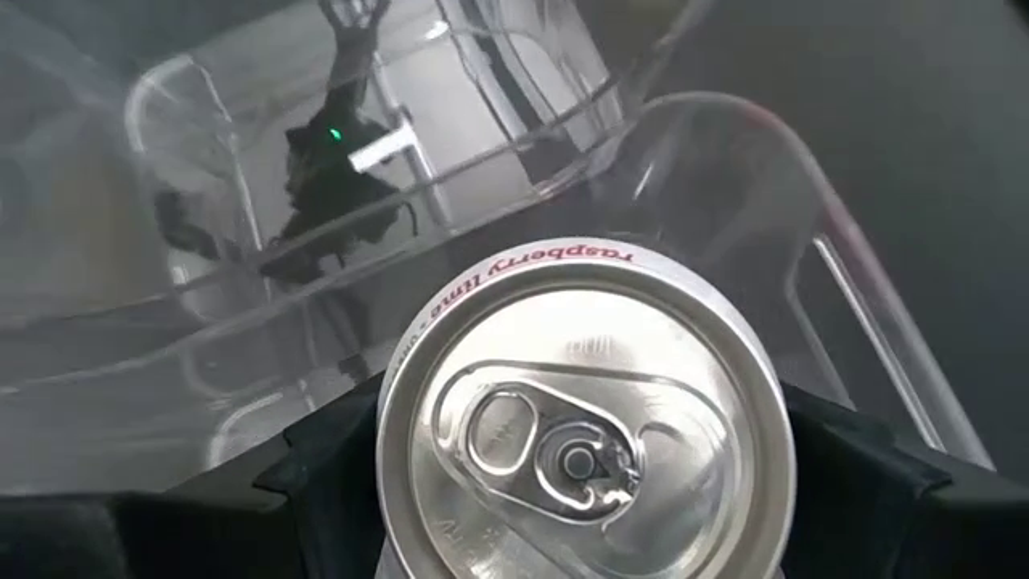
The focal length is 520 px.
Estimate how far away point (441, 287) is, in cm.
23.5
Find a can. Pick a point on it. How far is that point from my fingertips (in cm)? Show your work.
Where the fingertips would meet: at (567, 381), depth ≈ 10.9 cm
Can: at (584, 444), depth ≈ 7.3 cm
Forward = object depth − fingertip depth = 7.3 − 10.9 = -3.6 cm
Right of the fingertips ≈ -0.1 cm
Down from the fingertips ≈ 0.3 cm
Total distance = √(forward² + right² + down²) = √((-3.6)² + (-0.1)² + 0.3²) = 3.6 cm
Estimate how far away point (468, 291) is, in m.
0.076
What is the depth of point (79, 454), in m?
0.235
